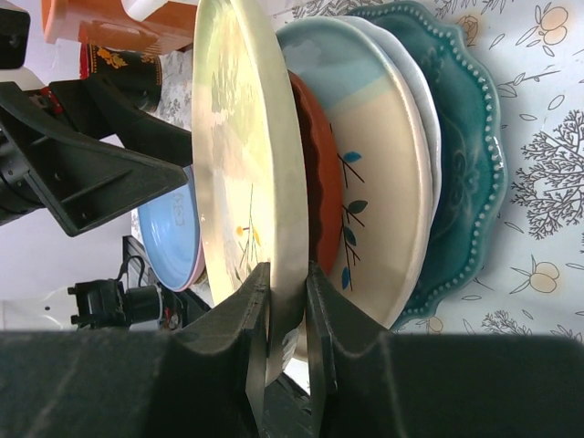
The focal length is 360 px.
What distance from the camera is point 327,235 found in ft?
0.53

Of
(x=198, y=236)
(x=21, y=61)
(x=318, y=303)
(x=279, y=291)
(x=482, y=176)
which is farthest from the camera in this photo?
(x=198, y=236)

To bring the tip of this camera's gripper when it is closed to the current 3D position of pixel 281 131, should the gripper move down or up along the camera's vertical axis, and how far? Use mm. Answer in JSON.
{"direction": "up", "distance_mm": 48}

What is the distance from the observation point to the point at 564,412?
0.097 feet

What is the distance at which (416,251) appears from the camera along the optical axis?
0.15 m

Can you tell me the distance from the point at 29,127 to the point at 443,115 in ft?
0.80

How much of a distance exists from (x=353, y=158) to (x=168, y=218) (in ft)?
1.23

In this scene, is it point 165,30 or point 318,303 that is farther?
point 165,30

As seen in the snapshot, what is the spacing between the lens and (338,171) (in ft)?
0.56

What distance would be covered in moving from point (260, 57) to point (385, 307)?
12.2 cm

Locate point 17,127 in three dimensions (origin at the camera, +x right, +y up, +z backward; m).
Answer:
(-0.166, 0.058, -0.214)

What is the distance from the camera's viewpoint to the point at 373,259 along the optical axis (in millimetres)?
177

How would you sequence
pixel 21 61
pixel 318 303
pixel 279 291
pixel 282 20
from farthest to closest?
1. pixel 282 20
2. pixel 21 61
3. pixel 279 291
4. pixel 318 303

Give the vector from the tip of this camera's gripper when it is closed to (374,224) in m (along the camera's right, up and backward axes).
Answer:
(0.042, 0.019, -0.027)

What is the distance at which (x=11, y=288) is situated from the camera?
76.3 centimetres

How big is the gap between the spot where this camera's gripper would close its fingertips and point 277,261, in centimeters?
3.6

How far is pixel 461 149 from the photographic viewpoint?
0.18 metres

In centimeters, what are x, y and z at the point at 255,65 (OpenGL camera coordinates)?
(-1.2, 5.1, -11.6)

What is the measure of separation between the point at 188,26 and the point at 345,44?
283 millimetres

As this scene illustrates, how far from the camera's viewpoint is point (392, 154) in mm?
164

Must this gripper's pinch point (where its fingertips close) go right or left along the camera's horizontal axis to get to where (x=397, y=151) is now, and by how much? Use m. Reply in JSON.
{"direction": "right", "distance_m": 0.049}

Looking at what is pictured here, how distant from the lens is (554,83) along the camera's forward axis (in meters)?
0.16

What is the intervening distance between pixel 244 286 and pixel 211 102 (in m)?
0.17

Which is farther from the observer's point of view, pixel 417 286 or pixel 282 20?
pixel 282 20

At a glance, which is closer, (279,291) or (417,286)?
(279,291)

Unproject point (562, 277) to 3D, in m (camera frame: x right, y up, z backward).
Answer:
(0.123, -0.025, -0.162)

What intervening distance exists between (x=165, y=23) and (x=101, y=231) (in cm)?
61.3
